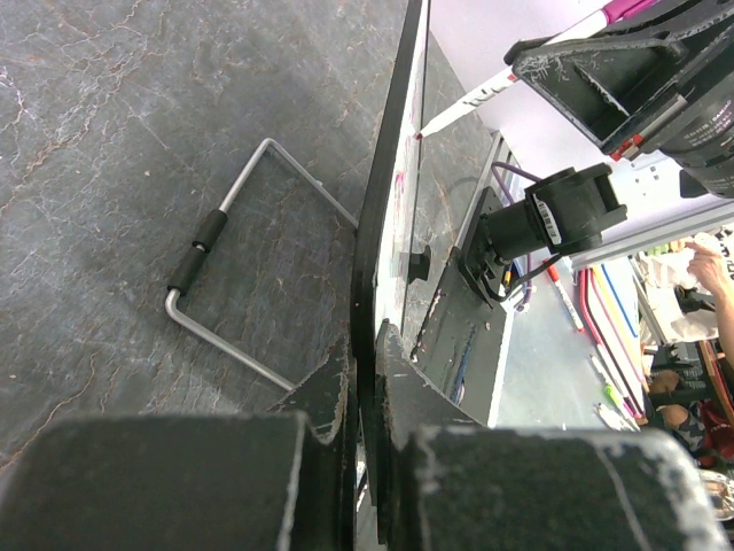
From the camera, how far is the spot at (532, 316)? 24.5 in
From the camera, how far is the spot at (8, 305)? 6.8 in
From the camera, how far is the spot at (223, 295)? 9.8 in
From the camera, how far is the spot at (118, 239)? 8.5 in
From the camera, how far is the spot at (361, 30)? 19.5 in
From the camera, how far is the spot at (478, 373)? 17.3 in
